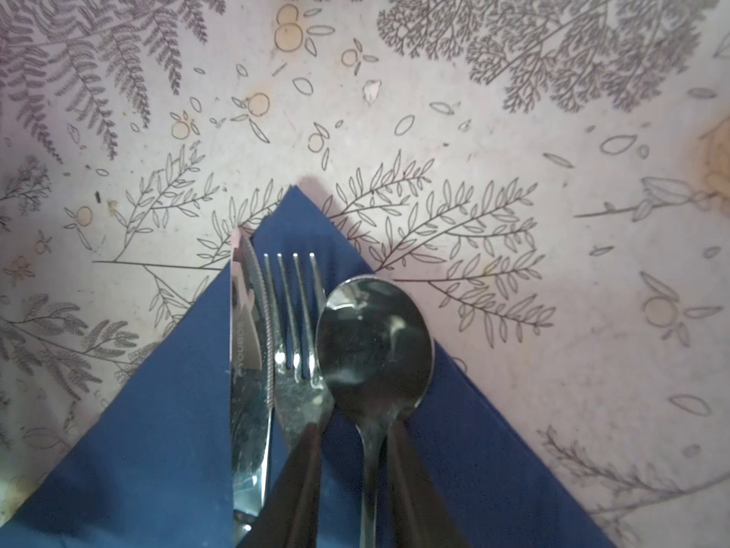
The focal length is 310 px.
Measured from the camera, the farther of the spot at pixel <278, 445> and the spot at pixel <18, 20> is the spot at pixel <18, 20>.
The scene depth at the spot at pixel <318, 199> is ten centimetres.
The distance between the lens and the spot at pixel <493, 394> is nine centimetres.
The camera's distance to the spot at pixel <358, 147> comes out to ten centimetres.
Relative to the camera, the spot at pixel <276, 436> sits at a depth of ten centimetres.
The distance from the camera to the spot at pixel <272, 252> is ten centimetres.
